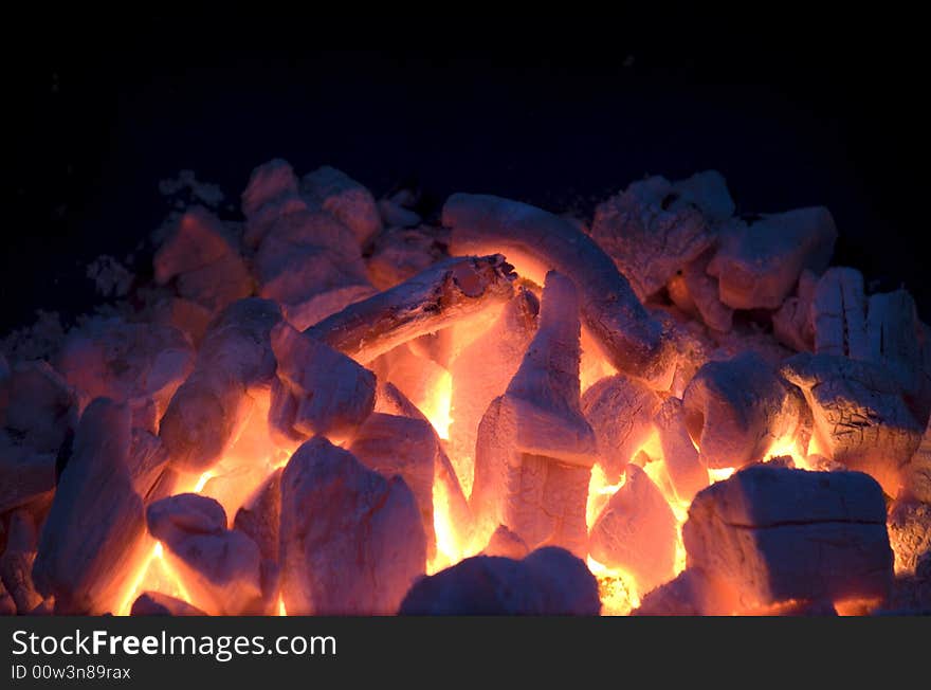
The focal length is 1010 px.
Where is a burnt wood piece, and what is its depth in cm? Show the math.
Position in the image: (539, 438)
Edge pixels: (528, 546), (558, 273)
Apparent size = √((558 − 528)² + (546 − 273)²) = 275 px
Physical size ≈ 12.0 cm
Distance = focal length × physical size / apparent size = 1010 × 12.0 / 275 = 44.1 cm
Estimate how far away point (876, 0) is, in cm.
58.7
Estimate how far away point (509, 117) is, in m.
0.640
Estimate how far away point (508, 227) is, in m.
0.525
